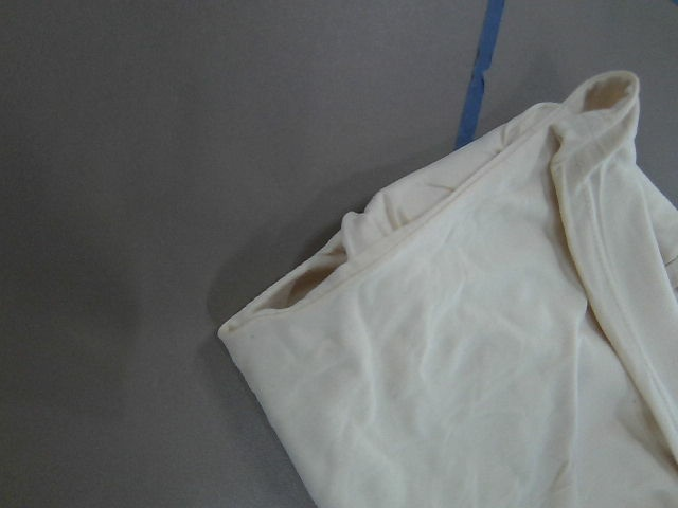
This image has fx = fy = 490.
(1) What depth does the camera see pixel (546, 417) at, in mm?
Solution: 266 mm
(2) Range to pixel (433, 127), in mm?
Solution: 235 mm
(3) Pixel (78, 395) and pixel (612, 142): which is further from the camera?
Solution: pixel (612, 142)
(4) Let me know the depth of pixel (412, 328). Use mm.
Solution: 205 mm
